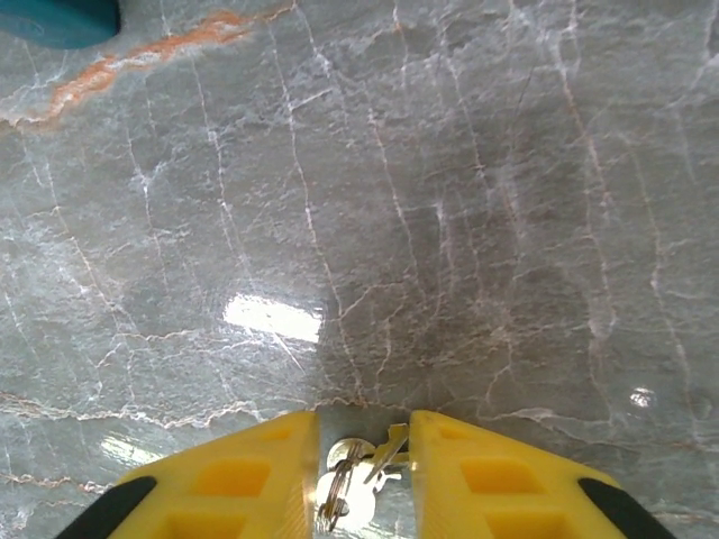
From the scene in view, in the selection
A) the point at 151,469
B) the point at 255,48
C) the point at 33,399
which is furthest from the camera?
the point at 33,399

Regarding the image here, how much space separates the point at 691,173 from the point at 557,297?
0.029m

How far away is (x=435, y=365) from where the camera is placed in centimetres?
9.1

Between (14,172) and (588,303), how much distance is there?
13.7 cm

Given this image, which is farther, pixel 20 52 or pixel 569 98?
pixel 20 52

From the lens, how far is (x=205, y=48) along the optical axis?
0.090 meters

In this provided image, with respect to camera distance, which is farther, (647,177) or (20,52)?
(20,52)

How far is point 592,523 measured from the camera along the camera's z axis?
5.4 centimetres

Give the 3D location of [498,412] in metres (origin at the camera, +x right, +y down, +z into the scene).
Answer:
(0.027, 0.030, 0.089)

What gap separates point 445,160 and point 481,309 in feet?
0.097

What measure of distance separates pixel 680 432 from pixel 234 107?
4.22 inches

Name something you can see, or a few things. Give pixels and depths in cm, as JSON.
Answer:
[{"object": "key", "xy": [357, 472], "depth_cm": 9.8}]

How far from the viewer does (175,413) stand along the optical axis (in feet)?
0.369

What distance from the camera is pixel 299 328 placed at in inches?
3.84

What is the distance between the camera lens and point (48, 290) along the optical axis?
116 mm

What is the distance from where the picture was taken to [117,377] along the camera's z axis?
0.379 feet

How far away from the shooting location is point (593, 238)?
0.255 feet

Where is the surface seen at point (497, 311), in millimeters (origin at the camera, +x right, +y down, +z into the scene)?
(26, 9, 85)
